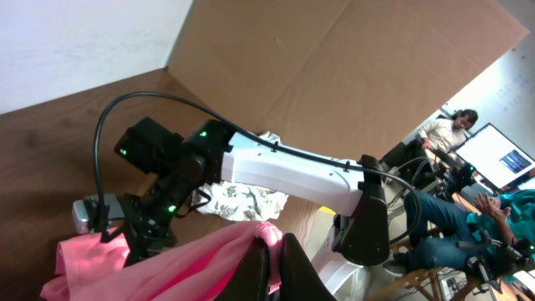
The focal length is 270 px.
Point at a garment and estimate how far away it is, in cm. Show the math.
Position in the image: (446, 137)
Opposite edges: (431, 144), (453, 124)
Size in the image = sqrt((453 - 431)^2 + (144 - 124)^2) = 30 px
Real size: about 32.4 cm
Distance from the camera = focal length * real size / size in the image = 270 * 32.4 / 30 = 291.6 cm
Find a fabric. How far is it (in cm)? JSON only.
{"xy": [242, 201], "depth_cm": 76.8}
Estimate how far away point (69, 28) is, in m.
0.595
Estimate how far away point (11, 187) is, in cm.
51.4
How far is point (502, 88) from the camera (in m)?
2.906
